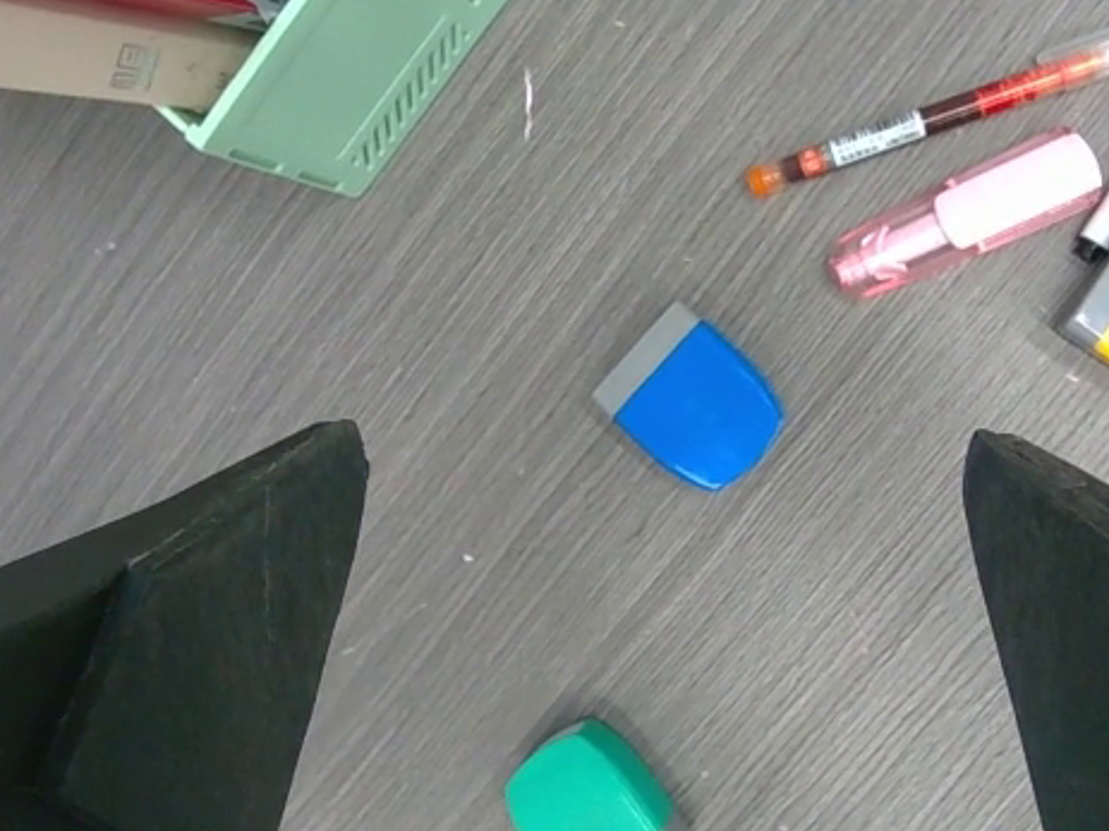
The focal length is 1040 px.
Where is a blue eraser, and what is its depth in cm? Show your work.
Pixel: (688, 401)
Edge pixels: (634, 347), (757, 461)
Span in the image = √((757 − 634)² + (461 − 347)²) = 168 px
Real span ≈ 5.3 cm
Distance = focal length × real span / span in the image = 1040 × 5.3 / 168 = 32.8 cm
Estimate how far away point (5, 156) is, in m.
0.410
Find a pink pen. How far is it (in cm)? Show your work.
Pixel: (1033, 185)
Edge pixels: (831, 270), (1096, 158)
Span in the image = √((1096 − 831)² + (270 − 158)²) = 288 px
Real span ≈ 8.6 cm
Distance = focal length × real span / span in the image = 1040 × 8.6 / 288 = 31.1 cm
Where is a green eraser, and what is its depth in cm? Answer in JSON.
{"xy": [597, 820], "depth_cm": 32.4}
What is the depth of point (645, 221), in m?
0.353
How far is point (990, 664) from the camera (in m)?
0.323
